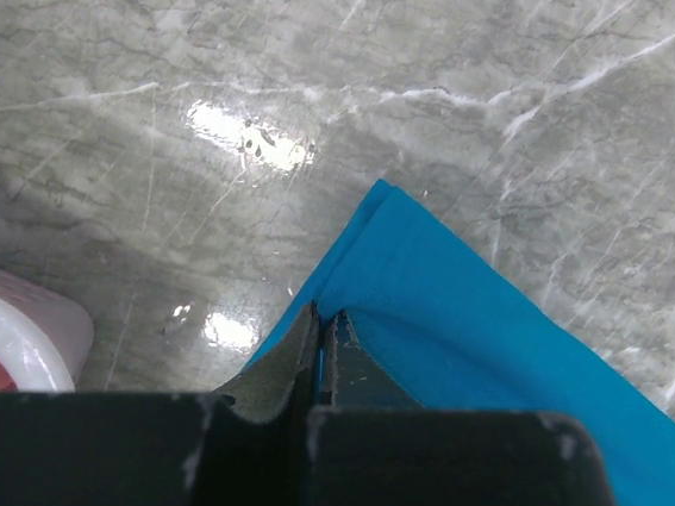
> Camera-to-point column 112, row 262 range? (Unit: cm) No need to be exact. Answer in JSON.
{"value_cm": 23}
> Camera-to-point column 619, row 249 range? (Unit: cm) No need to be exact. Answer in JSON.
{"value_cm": 24}
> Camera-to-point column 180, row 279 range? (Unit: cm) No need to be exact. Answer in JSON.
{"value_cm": 23}
